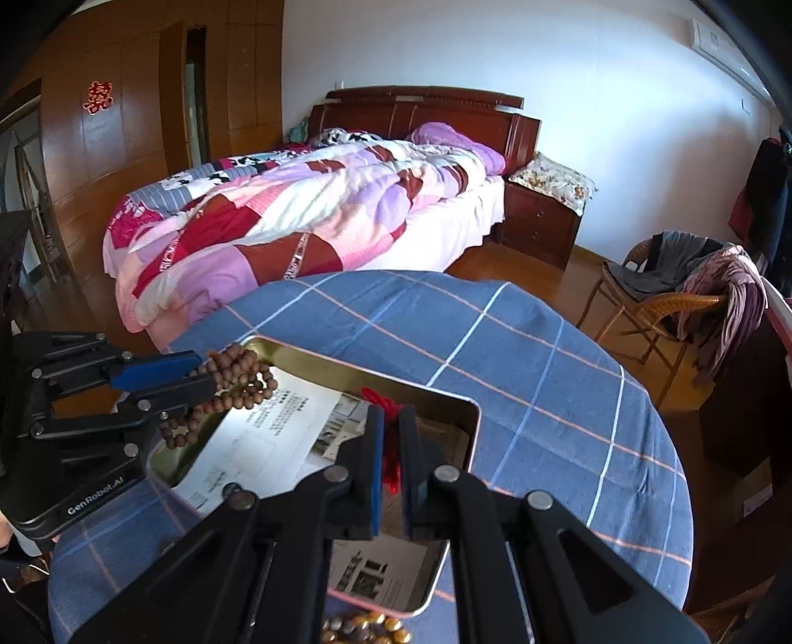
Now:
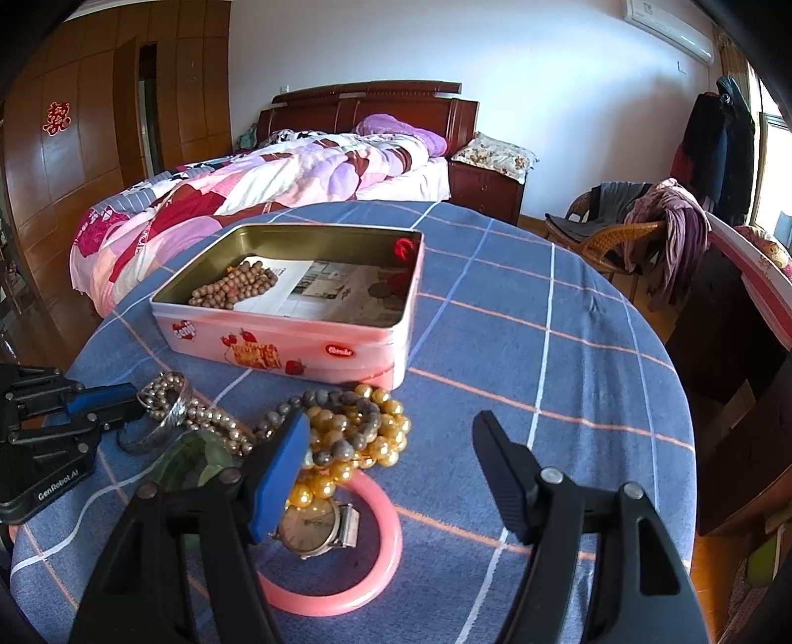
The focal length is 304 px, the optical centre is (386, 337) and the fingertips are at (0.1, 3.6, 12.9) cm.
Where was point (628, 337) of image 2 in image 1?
[664, 528]
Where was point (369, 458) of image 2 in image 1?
out of view
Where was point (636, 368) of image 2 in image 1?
[655, 572]
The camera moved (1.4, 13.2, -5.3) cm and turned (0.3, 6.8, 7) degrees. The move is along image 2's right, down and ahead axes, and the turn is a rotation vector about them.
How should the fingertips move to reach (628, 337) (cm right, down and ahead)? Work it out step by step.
Same point in image 1: (664, 528)
Lens distortion: too large to triangulate
Estimated depth ≈ 21.2 cm
Right of the camera ≈ 22.1 cm
Down from the camera ≈ -0.1 cm
Offset = (right, down, depth) - fingertips = (22.1, -0.1, 21.2) - (0.1, 3.6, 12.9) = (22.0, -3.7, 8.3) cm
Would the fingertips close on that exact spot? no
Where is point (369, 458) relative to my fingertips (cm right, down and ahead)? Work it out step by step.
Same point in image 1: out of view, so can't triangulate
Estimated depth ≈ 13.6 cm
Right of the camera ≈ -0.8 cm
Down from the camera ≈ 5.7 cm
Offset = (right, down, depth) - fingertips = (-0.8, 5.7, 13.6) - (0.1, 3.6, 12.9) = (-0.9, 2.1, 0.7) cm
Would the fingertips close on that exact spot? no
